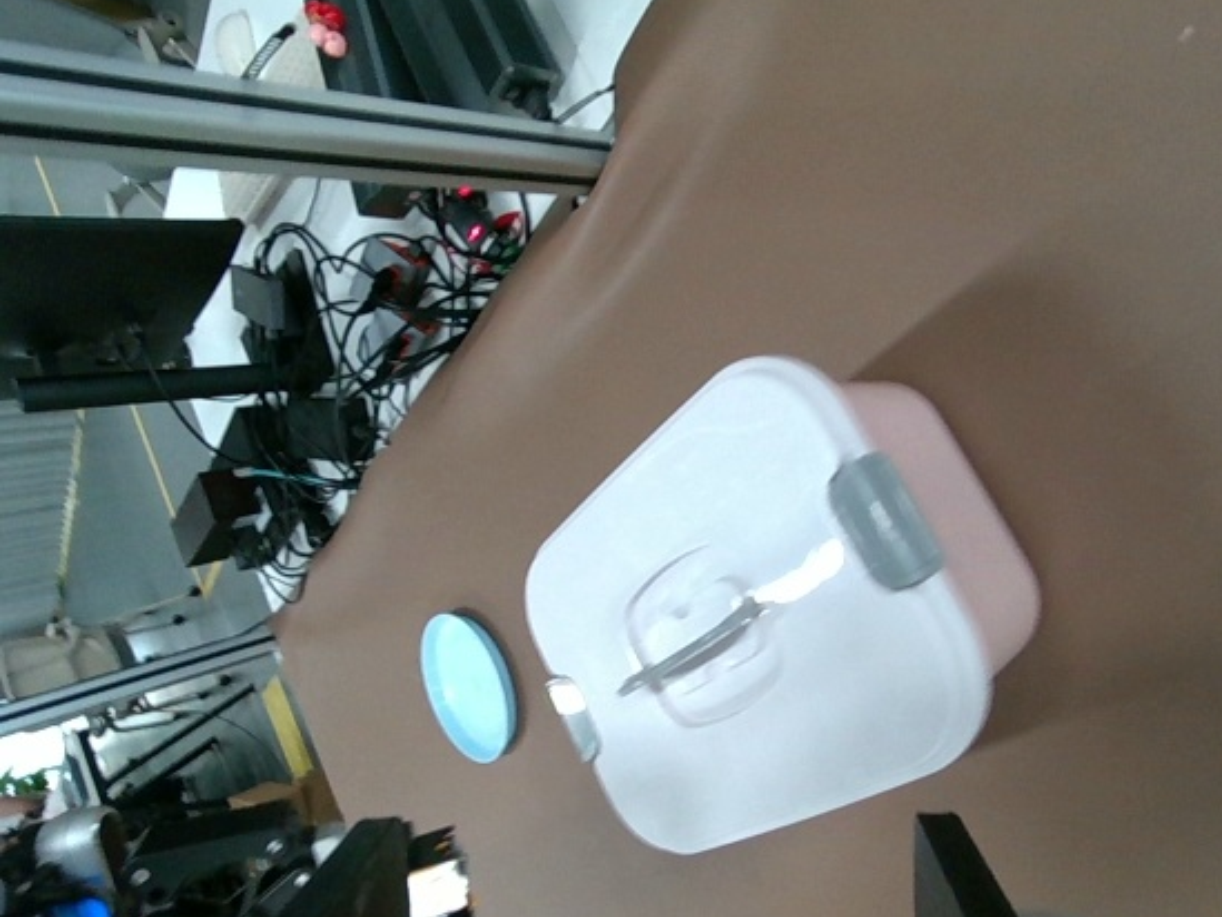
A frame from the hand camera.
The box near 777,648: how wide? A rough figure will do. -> 24 cm
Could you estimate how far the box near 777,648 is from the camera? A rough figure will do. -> 48 cm
